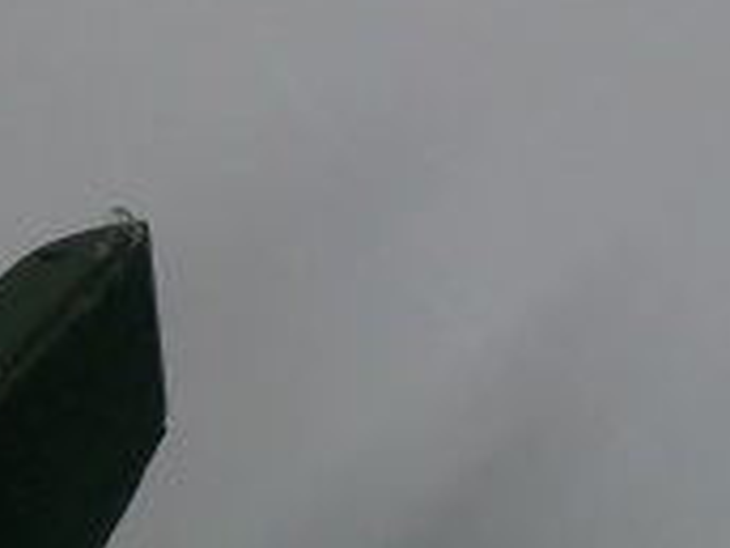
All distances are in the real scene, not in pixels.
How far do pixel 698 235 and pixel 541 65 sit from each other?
63 mm

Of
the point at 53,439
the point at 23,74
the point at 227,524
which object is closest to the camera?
the point at 53,439

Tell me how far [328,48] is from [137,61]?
49 millimetres

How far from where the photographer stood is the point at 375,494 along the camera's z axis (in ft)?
0.545

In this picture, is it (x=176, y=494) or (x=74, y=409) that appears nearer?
(x=74, y=409)

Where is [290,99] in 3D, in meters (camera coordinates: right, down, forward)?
(-0.018, -0.043, 0.227)

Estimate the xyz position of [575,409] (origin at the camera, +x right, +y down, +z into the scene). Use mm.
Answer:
(40, 25, 172)

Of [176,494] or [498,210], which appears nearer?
[176,494]

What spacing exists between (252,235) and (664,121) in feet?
0.328

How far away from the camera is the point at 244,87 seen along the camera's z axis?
231 mm

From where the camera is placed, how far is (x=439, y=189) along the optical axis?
0.207 meters

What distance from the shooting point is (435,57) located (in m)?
0.232

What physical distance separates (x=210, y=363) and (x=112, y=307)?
9.9 cm

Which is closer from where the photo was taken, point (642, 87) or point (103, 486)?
point (103, 486)

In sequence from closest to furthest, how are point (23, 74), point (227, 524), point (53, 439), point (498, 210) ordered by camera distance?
point (53, 439) → point (227, 524) → point (498, 210) → point (23, 74)

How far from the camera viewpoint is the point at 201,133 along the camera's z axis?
223mm

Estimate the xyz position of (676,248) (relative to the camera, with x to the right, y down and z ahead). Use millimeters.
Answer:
(66, -5, 191)

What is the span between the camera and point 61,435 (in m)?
0.080

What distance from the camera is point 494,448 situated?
6.64 inches

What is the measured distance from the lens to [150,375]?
9.7 centimetres

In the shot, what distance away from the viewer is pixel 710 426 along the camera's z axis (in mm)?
167

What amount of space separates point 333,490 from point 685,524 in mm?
61

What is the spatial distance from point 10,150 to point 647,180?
149mm
